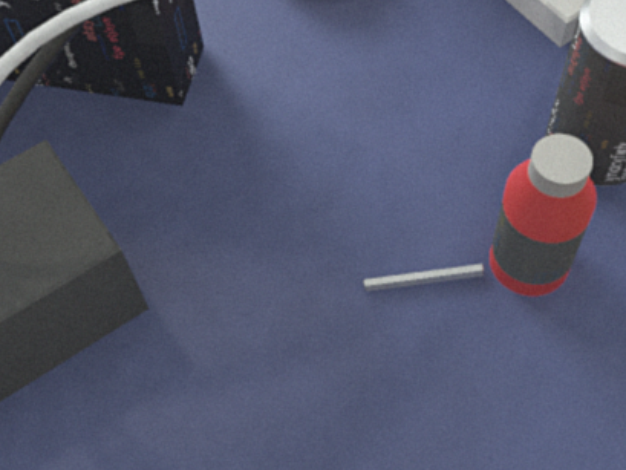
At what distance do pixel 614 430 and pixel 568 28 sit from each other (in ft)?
0.896

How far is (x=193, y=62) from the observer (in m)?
0.632

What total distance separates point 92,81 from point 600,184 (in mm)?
340

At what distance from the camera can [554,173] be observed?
45.6 centimetres

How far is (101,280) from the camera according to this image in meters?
0.497

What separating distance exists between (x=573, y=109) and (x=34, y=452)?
360 millimetres

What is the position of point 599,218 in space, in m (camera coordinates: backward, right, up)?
(-0.568, 0.177, 0.010)

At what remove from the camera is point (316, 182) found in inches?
23.24

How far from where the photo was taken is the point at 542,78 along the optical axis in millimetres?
623

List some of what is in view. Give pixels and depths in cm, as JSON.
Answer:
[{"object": "can", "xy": [625, 72], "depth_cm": 48.1}, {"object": "bottle", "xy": [544, 216], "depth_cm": 47.4}]

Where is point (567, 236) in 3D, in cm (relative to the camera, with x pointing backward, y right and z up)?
(-48.3, 13.4, -0.1)

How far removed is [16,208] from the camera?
19.69 inches

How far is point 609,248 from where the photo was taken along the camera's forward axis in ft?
1.827

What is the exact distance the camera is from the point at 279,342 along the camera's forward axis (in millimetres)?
537
